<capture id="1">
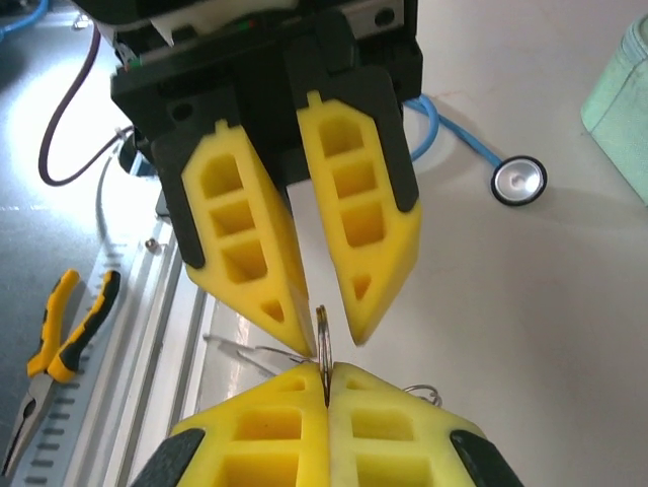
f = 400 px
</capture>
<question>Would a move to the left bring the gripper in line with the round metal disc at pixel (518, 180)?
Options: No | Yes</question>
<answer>No</answer>
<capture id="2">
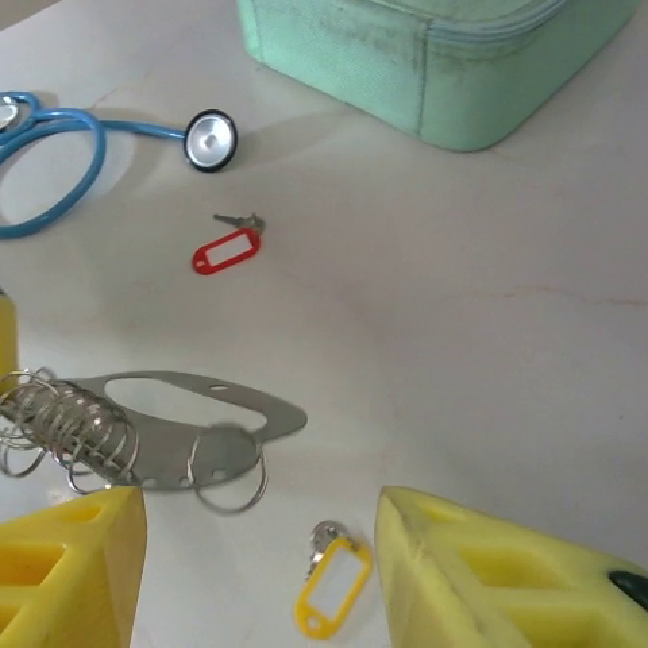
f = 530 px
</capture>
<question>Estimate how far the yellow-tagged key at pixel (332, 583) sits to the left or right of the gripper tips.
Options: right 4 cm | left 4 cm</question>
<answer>right 4 cm</answer>
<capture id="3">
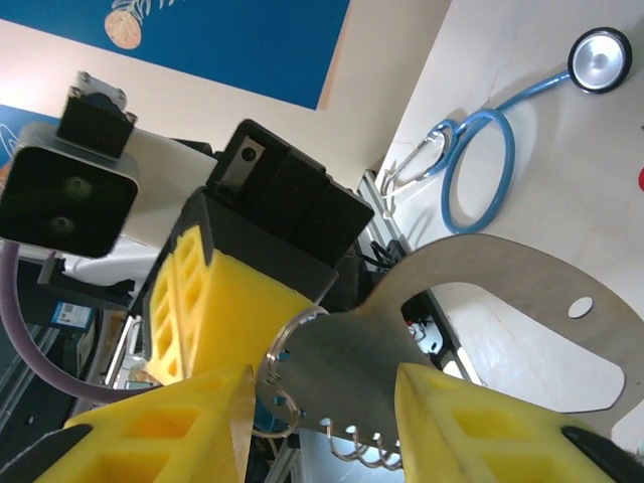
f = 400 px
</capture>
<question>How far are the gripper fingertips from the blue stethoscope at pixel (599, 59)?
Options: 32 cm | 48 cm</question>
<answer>32 cm</answer>
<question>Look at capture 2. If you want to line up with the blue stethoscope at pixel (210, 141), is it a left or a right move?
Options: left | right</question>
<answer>left</answer>
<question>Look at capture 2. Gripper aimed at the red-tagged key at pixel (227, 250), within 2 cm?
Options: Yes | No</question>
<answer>No</answer>
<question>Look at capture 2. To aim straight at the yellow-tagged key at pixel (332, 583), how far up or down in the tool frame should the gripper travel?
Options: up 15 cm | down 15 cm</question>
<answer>down 15 cm</answer>
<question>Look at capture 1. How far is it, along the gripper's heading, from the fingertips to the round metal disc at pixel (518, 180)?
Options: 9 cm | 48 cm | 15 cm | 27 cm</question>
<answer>27 cm</answer>
